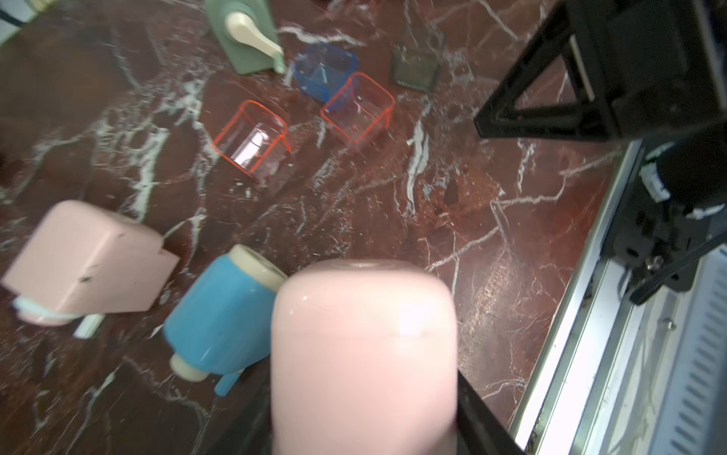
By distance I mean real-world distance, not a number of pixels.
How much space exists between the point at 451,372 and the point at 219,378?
0.228 metres

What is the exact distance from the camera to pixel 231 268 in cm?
16.4

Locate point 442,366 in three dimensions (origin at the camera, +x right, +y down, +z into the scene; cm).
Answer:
(2.2, 3.7, 7.1)

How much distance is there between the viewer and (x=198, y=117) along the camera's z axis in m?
0.292

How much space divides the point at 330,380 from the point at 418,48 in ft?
1.161

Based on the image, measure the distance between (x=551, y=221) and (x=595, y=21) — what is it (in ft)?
0.644

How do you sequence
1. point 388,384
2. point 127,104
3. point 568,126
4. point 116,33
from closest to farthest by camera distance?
point 388,384 < point 568,126 < point 127,104 < point 116,33

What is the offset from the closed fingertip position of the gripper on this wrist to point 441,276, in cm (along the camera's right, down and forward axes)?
(7.5, -0.5, 14.7)

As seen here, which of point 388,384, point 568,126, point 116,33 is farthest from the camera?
point 116,33

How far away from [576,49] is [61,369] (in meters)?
0.425

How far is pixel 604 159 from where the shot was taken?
0.895ft

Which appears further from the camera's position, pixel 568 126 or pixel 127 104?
pixel 127 104

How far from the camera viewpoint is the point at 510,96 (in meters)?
0.154

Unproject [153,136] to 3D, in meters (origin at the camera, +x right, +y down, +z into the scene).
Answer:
(-0.236, -0.094, 0.286)

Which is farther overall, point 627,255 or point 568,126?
point 627,255

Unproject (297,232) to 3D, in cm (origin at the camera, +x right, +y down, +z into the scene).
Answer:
(-6.6, 0.7, 25.5)

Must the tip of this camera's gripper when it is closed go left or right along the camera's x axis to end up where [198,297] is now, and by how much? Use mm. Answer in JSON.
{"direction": "left", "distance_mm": 103}

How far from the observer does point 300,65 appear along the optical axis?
0.309m

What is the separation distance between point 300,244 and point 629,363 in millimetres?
308

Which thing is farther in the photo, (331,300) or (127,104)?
(127,104)

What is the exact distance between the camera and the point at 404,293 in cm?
7.1

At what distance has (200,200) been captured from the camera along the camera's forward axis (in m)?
0.265

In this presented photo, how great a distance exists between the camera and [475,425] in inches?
2.76

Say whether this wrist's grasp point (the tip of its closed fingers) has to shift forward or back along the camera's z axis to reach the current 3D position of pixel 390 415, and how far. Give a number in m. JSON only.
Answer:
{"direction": "back", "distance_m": 0.027}

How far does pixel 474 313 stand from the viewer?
0.234 meters

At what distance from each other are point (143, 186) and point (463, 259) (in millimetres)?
338

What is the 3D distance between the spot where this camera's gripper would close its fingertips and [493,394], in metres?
0.184
